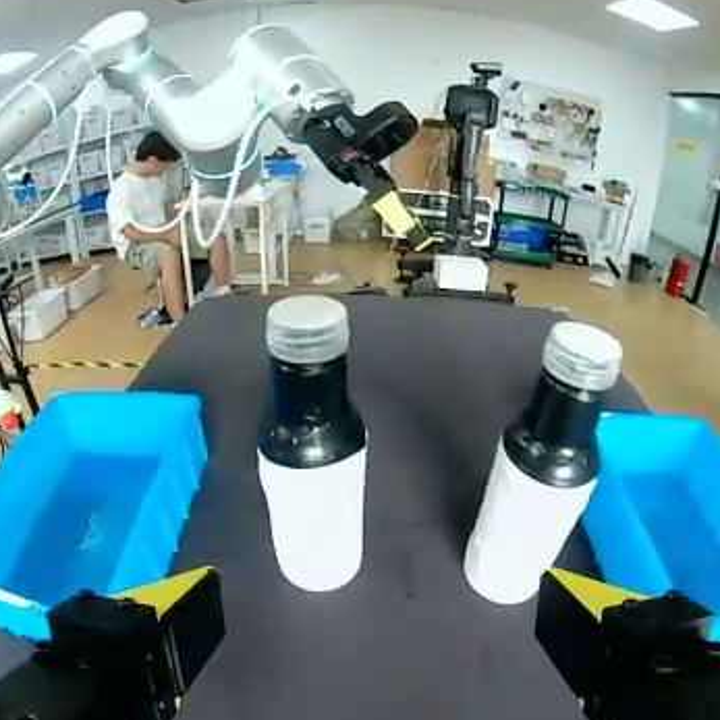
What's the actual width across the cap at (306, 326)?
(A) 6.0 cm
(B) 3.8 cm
B
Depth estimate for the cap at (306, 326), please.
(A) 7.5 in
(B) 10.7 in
A
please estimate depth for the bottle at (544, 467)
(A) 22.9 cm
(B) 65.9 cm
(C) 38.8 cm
A
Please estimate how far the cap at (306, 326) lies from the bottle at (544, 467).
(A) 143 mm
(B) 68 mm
A
